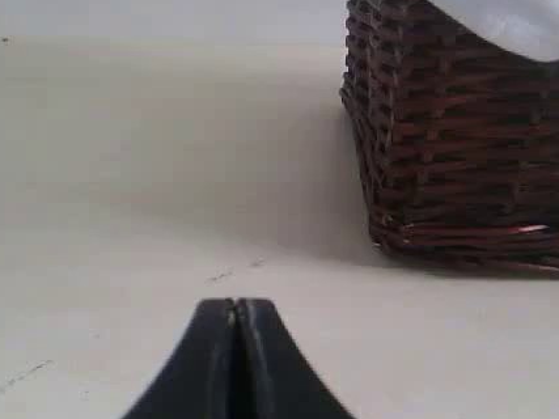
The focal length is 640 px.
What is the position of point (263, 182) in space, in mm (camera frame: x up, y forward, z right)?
(19, 464, -11)

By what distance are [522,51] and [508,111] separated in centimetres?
4.7

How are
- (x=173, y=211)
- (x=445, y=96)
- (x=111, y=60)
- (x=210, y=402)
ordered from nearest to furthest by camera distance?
1. (x=210, y=402)
2. (x=445, y=96)
3. (x=173, y=211)
4. (x=111, y=60)

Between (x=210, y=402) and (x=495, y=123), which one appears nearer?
(x=210, y=402)

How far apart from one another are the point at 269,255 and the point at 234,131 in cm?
15.3

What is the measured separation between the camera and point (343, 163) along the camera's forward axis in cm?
49.1

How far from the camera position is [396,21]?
13.25 inches

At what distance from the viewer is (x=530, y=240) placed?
0.380m

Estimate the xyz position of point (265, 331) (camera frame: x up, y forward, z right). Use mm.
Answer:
(-19, 102, -2)

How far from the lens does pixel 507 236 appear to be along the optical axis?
377 mm

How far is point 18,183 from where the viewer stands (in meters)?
0.448

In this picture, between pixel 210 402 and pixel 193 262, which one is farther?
pixel 193 262

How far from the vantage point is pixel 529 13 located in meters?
0.277

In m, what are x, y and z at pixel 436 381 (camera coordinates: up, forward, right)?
(-0.085, 0.334, 0.077)

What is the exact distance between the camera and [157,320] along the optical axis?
0.353 metres

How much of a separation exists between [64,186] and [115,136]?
73 millimetres

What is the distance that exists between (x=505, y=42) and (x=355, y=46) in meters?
0.203

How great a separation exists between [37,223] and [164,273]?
0.323 ft

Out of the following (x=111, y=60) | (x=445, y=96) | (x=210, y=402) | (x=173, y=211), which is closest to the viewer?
(x=210, y=402)

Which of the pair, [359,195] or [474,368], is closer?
[474,368]

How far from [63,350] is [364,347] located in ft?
0.515

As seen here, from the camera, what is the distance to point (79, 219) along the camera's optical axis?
0.420 meters

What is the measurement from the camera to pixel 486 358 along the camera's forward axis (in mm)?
348
